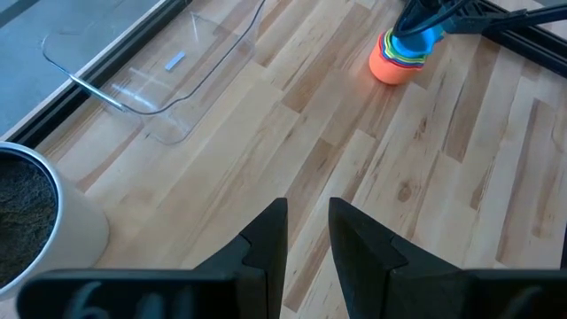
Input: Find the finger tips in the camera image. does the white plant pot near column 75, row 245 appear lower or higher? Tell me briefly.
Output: In the camera image, the white plant pot near column 75, row 245 appears lower than the finger tips.
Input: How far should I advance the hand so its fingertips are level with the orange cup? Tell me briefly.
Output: Approximately 39.6 cm.
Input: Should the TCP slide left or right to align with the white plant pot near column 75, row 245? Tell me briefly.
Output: left
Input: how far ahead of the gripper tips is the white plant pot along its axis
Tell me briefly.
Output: Approx. 12.9 cm.
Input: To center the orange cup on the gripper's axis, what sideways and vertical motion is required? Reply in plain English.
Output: 16.8 cm to the right and 2.9 cm up, then it's aligned.
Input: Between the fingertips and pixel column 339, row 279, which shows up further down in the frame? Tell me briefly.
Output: Pixel column 339, row 279 is further down in the frame.
